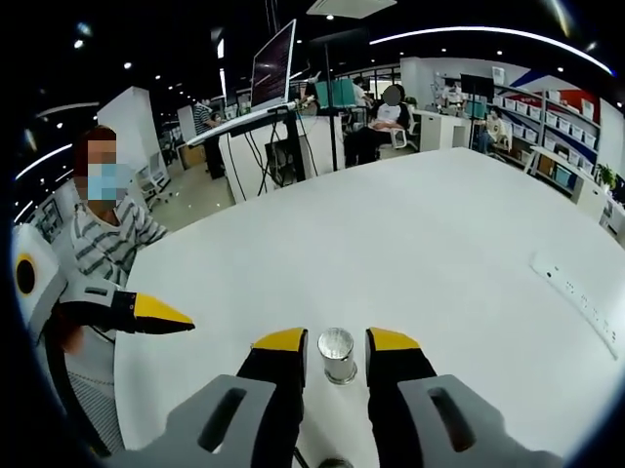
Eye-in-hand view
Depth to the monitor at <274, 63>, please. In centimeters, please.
Around 38.5 centimeters.
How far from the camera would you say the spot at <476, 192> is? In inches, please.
13.9 inches or so.
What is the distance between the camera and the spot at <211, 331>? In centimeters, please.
17.3 centimeters or so.
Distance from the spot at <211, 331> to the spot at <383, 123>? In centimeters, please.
roughly 231.0 centimeters
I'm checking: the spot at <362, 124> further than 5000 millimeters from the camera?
No
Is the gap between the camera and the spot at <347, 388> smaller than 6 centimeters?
No
